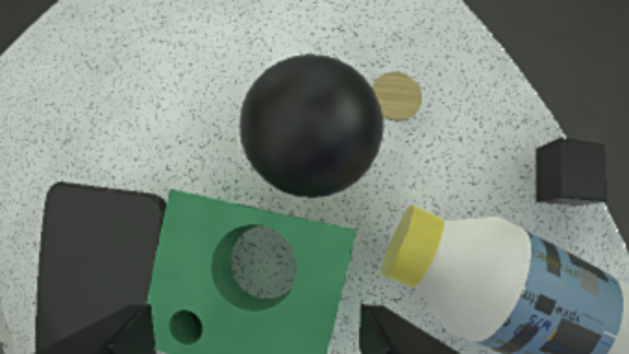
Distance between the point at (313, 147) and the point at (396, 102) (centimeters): 7.1
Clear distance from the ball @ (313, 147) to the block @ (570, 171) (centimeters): 8.2
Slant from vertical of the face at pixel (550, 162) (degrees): 0
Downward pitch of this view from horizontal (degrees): 82
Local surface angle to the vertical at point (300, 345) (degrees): 90
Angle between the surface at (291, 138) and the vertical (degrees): 65
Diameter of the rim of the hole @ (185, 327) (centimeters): 1.5
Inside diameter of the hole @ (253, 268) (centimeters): 3.4
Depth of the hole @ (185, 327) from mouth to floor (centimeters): 2.7
